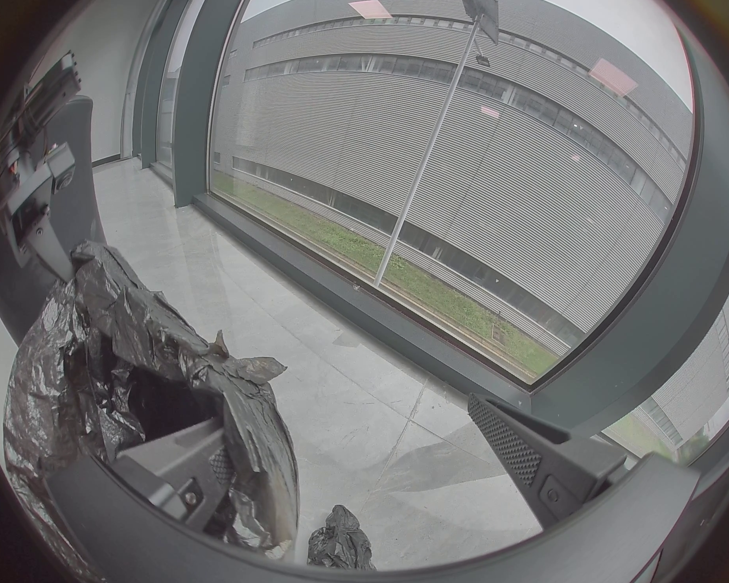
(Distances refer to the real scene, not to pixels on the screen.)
Measured point to point, the spot at pixel (355, 298) and the spot at pixel (298, 164) are 37.9 cm apart.
Measured point to point, the spot at pixel (273, 209) and the spot at pixel (491, 361) are 72.7 cm apart.
Measured point to point, the spot at pixel (526, 403) and the spot at pixel (356, 449) are 38.2 cm apart.
Between the spot at pixel (526, 403) and the spot at pixel (267, 142), the object deeper in the scene is the spot at pixel (267, 142).
Looking through the camera, the spot at pixel (491, 361) is about 40.9 cm away.
The camera is separated from the spot at pixel (298, 164) by 47.1 cm.
The range from the camera to the spot at pixel (355, 298) is 46.7 cm.
Comparing the spot at pixel (273, 209) with the spot at pixel (356, 449), the nearer to the camera is the spot at pixel (356, 449).
